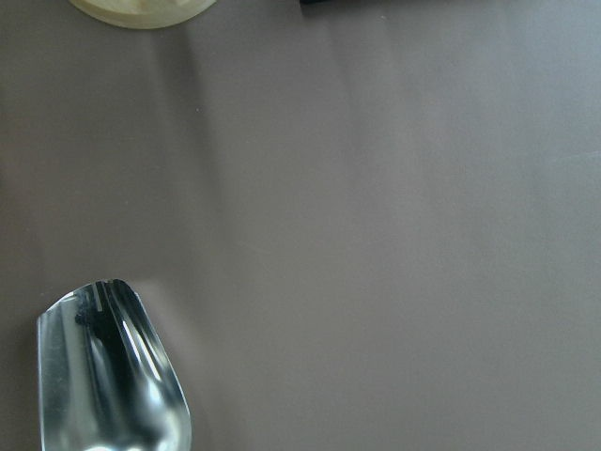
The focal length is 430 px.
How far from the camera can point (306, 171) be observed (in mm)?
312

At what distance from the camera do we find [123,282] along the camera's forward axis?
30.1 centimetres

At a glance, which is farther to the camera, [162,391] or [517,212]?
[517,212]

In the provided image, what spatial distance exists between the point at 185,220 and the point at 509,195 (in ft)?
0.78

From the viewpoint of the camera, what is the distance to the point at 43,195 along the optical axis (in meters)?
0.30

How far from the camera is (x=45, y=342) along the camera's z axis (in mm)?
284

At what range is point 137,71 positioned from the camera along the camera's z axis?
30.4cm

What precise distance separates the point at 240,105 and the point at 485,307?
23.2 centimetres

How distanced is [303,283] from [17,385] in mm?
218

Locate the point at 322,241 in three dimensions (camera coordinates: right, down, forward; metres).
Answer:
(0.015, 0.013, 0.315)

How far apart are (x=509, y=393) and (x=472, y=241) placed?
0.391 ft

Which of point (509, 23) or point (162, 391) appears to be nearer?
point (162, 391)

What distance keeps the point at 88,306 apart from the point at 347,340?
18.3cm

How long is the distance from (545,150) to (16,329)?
0.40 metres

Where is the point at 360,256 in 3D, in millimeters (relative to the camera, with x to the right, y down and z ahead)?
(43, 24, 317)

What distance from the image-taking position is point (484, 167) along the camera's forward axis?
31.8 centimetres

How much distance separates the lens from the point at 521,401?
0.33m

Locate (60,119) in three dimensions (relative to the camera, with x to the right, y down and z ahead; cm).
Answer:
(-16.8, -7.3, 30.3)

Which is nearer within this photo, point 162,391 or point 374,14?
point 162,391

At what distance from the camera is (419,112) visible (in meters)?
0.31

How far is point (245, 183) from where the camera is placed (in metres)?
0.31
